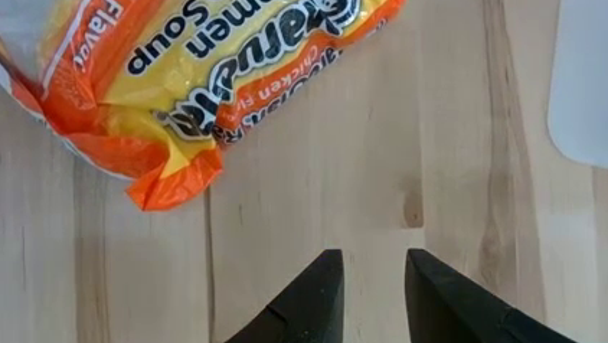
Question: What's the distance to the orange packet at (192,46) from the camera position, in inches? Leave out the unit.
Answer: 5.2

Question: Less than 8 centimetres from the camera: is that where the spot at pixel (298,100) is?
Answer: No.

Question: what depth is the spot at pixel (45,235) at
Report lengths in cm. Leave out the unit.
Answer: 16.3

